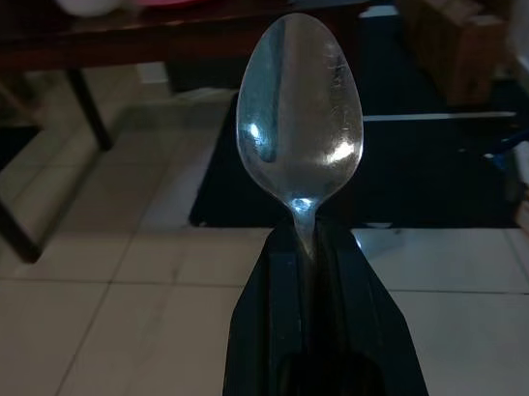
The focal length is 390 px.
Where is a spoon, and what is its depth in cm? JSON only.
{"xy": [297, 112], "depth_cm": 11.5}
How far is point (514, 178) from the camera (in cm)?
113.3
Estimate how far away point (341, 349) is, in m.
0.065
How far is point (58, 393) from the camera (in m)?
0.856
